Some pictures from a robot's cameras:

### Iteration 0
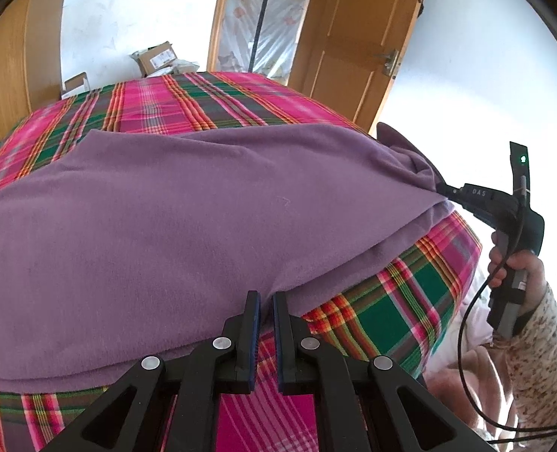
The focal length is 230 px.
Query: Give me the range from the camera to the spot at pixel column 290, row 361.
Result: about 69 mm
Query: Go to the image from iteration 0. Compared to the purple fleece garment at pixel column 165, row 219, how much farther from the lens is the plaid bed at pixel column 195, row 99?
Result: about 210 mm

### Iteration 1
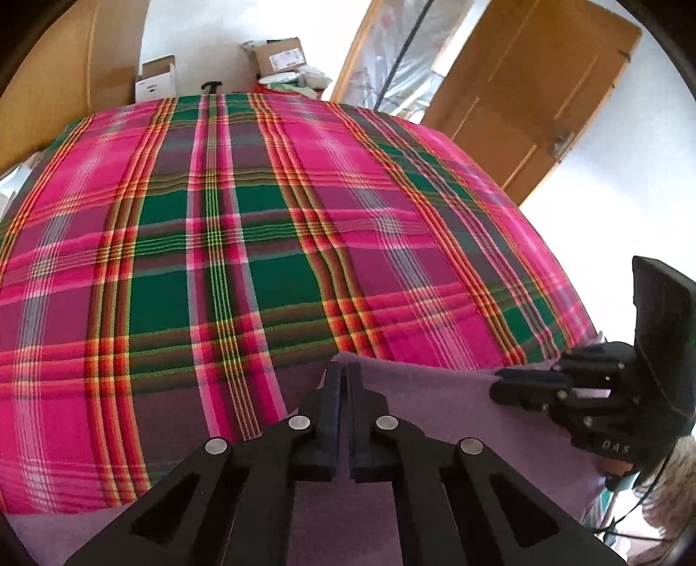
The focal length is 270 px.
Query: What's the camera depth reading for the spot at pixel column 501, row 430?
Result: about 141 mm
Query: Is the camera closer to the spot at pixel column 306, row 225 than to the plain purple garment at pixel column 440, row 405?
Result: no
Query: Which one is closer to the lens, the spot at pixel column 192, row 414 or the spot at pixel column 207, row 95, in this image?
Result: the spot at pixel column 192, row 414
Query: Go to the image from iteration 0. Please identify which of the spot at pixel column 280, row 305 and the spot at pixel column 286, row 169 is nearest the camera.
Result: the spot at pixel column 280, row 305
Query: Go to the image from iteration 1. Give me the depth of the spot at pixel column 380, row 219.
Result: about 218 mm
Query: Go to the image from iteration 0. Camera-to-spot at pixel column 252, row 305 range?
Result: about 103 mm
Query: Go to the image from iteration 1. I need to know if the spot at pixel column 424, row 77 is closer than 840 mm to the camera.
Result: no
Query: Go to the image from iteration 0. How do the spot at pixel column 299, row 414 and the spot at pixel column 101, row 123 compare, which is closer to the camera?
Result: the spot at pixel column 299, row 414
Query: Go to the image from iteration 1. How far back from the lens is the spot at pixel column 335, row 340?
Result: about 147 mm
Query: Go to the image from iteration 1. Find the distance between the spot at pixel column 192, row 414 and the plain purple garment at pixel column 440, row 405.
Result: about 130 mm
